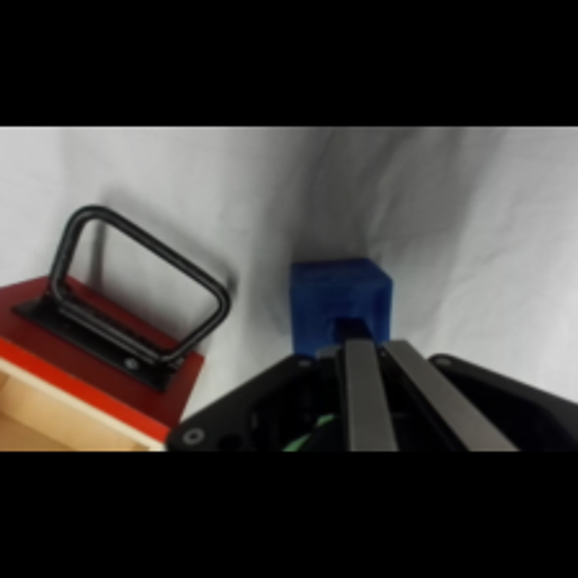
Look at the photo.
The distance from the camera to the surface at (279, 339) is 9.2 inches.
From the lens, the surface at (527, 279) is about 8.8 inches away.
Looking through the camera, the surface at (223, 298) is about 7.6 inches away.
